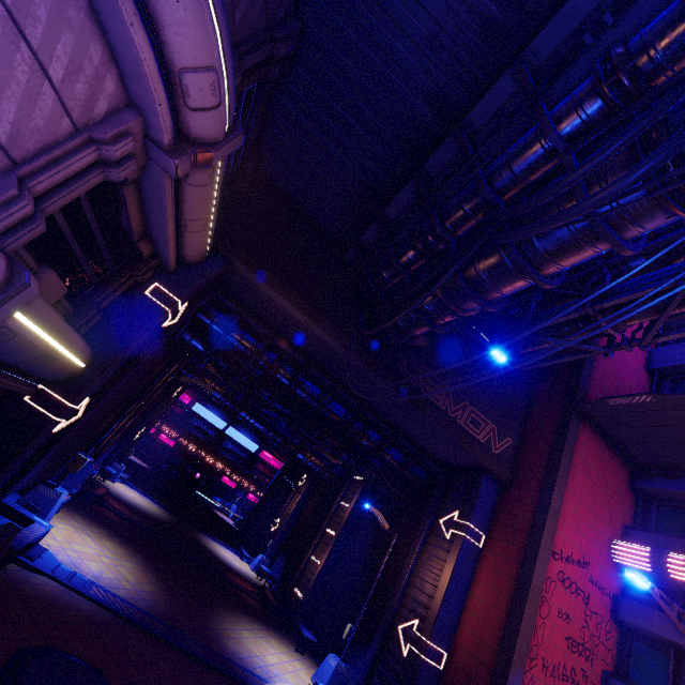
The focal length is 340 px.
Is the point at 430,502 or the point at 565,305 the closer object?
the point at 565,305

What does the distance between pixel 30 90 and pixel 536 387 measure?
1801cm

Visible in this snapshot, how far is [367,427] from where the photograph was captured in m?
16.0

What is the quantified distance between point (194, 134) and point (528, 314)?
12936 mm

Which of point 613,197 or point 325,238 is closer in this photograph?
point 613,197

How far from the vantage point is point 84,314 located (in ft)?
28.9

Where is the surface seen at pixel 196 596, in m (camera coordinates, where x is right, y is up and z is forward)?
(-5.56, -9.67, 13.02)

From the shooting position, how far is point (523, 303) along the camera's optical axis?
51.9ft

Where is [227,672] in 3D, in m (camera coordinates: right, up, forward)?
(-3.12, -8.94, 9.27)

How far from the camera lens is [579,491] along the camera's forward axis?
1237 centimetres

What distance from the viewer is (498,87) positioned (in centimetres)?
671

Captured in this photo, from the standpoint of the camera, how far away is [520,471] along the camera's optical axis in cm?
1345

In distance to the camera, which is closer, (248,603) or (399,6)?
(399,6)

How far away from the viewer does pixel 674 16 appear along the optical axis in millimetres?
4566

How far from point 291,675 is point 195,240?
1477cm

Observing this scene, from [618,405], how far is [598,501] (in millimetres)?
3794

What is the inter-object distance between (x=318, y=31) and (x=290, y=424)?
43.1 ft

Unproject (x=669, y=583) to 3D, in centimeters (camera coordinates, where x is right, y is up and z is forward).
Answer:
(1038, -766, 1088)

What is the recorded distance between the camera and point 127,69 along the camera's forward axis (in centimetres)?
505

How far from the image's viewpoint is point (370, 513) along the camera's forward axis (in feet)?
63.7

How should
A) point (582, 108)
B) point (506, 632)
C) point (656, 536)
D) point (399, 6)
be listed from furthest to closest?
point (656, 536) > point (506, 632) > point (399, 6) > point (582, 108)

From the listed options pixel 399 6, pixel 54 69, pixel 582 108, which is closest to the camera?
pixel 54 69

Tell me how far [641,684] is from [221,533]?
27573 mm
